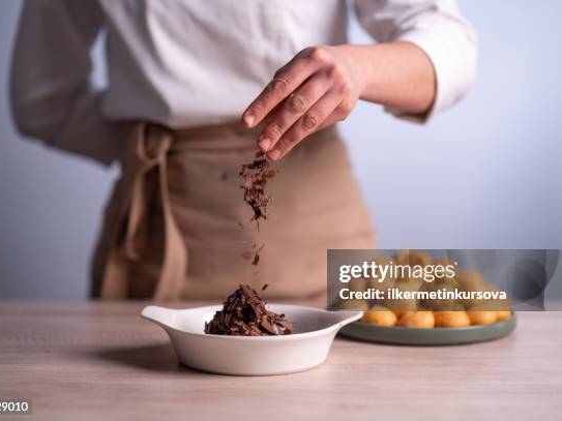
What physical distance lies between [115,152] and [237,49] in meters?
0.54

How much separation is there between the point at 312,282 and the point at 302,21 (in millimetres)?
538

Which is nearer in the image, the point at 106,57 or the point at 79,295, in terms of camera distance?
the point at 106,57

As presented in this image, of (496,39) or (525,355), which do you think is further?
(496,39)

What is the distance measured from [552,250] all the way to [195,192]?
749 millimetres

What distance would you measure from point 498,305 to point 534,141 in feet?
5.69

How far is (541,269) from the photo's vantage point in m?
1.09

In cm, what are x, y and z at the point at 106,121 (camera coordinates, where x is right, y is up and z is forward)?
(-43, 22, 189)

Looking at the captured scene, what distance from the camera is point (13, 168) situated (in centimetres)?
264

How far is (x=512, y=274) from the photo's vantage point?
110cm

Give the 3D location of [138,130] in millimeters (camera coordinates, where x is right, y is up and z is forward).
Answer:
(-292, 163, 1569)

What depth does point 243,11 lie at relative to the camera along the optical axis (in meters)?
1.51

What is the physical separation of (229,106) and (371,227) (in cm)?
43

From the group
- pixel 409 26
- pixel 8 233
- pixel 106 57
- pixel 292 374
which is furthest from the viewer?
pixel 8 233

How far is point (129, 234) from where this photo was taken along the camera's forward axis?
158 centimetres

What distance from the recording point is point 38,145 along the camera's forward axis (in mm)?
2666

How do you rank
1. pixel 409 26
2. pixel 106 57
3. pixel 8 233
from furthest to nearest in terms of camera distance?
1. pixel 8 233
2. pixel 106 57
3. pixel 409 26

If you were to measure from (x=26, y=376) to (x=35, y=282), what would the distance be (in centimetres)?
188

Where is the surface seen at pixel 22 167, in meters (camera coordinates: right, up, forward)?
(-0.89, 0.15, 2.65)

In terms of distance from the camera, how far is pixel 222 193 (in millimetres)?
1575

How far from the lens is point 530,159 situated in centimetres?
272

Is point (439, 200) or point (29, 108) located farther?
point (439, 200)

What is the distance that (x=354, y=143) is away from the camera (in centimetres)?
269
